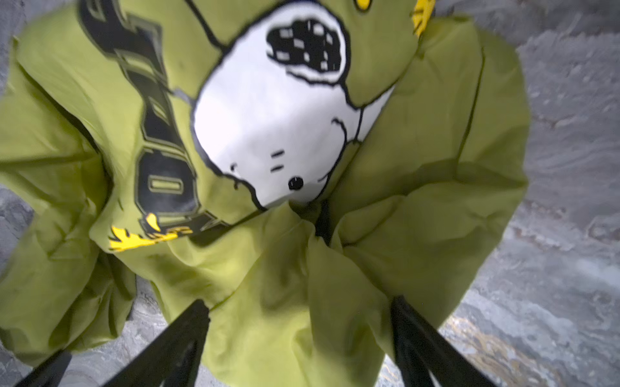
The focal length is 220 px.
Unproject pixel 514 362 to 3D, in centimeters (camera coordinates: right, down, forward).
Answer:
(14.5, 11.0, 14.6)

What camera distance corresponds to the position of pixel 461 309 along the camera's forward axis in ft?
0.512

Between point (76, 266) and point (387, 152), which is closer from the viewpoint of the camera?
point (387, 152)

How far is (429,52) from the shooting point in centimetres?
13.2

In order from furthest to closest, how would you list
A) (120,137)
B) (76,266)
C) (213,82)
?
1. (76,266)
2. (120,137)
3. (213,82)

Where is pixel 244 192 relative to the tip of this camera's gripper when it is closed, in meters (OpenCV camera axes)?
(-0.029, -0.049, 0.023)

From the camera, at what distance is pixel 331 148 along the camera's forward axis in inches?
4.95

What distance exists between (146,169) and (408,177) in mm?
152

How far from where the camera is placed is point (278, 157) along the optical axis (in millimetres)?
112

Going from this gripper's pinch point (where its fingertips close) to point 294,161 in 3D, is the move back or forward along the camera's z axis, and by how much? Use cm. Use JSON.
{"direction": "forward", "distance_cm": 2.3}

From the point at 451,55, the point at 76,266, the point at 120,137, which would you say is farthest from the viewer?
the point at 76,266

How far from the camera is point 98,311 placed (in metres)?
0.215

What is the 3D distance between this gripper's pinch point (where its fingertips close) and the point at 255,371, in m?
0.061

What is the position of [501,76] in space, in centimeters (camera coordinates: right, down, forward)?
(12.4, -6.5, 13.3)

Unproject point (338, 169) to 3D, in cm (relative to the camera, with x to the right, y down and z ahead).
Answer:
(2.5, -1.2, 14.1)

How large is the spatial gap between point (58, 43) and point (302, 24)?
0.103 m

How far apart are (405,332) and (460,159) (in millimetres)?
107

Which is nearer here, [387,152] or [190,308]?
[190,308]

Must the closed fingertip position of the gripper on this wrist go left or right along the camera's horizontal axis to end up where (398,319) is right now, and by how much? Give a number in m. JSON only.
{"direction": "right", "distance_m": 0.042}

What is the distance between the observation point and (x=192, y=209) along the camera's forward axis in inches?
4.44

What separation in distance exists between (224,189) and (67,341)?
0.705 feet

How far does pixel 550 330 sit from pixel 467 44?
0.585 ft

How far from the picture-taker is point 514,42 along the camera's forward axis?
144 mm

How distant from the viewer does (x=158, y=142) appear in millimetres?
102

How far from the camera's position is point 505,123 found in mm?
133

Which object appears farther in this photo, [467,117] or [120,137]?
[467,117]

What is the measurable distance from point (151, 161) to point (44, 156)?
124 millimetres
